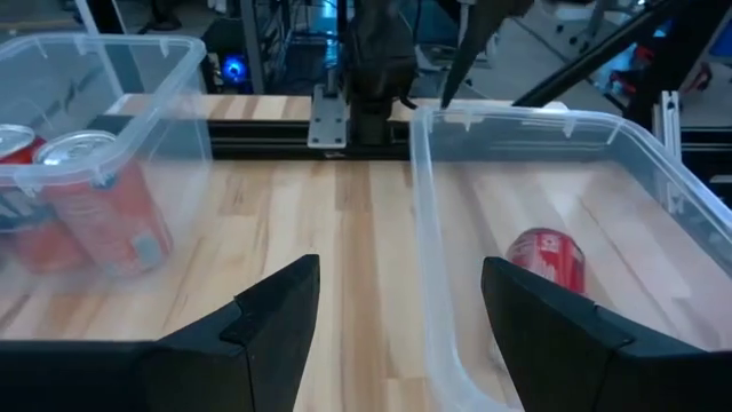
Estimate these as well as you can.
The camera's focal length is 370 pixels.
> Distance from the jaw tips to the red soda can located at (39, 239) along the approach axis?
17.4 cm
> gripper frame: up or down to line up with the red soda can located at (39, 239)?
Down
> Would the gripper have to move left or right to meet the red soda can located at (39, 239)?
Left
